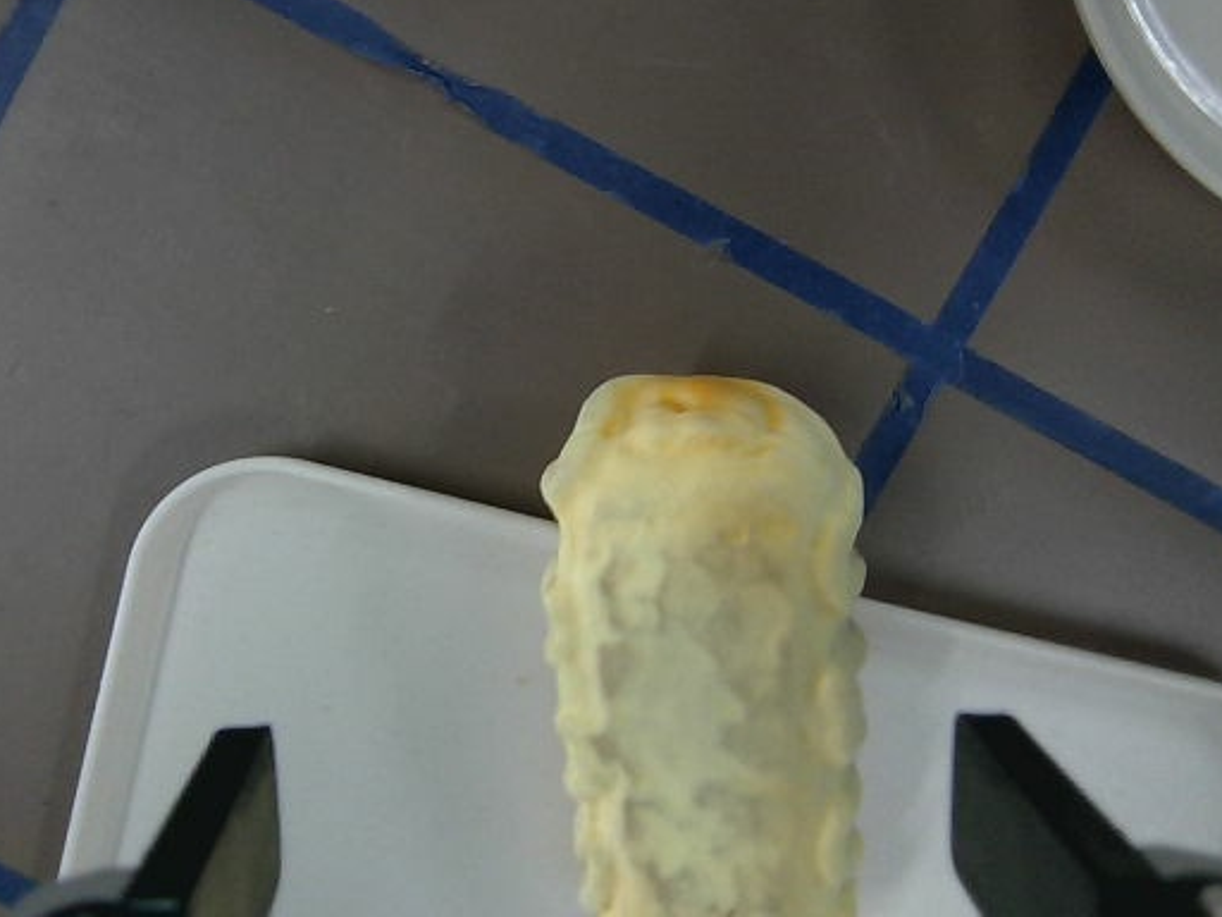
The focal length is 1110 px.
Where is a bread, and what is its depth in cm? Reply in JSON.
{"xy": [702, 493], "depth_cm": 22.4}
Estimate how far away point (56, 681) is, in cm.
28.4
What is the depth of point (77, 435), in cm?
27.8
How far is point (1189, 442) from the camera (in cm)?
27.5
